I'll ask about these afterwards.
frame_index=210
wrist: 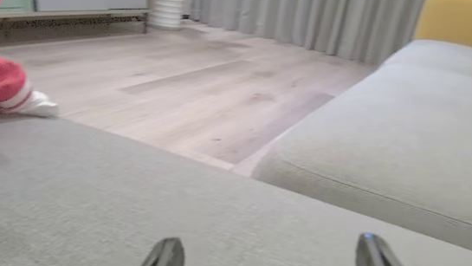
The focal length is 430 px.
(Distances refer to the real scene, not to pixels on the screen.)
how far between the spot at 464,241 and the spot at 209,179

32.1 centimetres.

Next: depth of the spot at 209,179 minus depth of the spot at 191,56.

-233.4 centimetres.

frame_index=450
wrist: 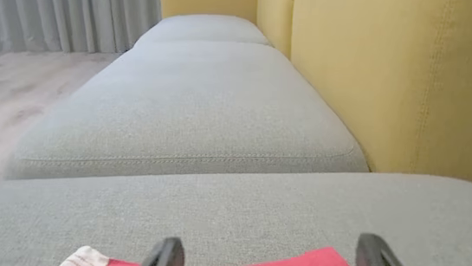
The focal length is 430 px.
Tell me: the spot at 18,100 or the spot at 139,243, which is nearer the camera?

The spot at 139,243.

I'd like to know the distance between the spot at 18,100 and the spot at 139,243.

220.3 centimetres.

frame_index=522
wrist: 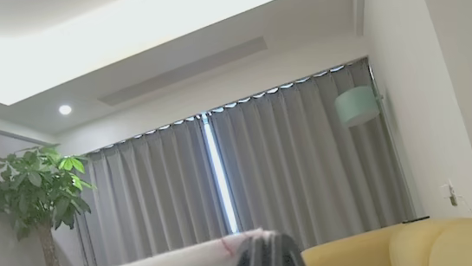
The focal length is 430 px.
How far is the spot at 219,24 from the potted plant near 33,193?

183.7 centimetres.

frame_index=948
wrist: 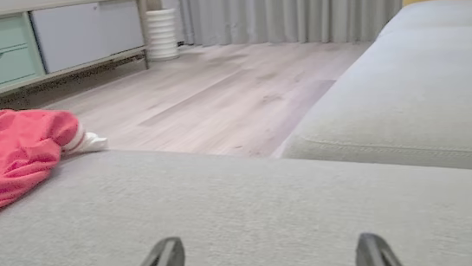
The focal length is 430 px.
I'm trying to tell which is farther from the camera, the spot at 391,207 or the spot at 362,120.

The spot at 362,120.

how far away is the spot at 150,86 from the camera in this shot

273.8 centimetres.

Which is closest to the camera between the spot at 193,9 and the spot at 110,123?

The spot at 110,123.

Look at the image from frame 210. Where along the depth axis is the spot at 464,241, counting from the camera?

47.8 centimetres.

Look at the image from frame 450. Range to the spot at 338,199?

40.0 centimetres.

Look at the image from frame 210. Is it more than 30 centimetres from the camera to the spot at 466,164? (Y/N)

Y.

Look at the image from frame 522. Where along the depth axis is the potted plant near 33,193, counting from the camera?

316.6 centimetres.

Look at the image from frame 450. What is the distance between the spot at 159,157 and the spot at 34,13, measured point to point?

345.8 centimetres.

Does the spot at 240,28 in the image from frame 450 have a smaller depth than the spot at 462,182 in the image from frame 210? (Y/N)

N.

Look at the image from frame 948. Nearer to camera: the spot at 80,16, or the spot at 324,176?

The spot at 324,176.

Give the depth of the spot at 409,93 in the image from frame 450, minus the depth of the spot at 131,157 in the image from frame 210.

18.5 centimetres.

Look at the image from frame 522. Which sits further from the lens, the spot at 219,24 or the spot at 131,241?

The spot at 131,241.

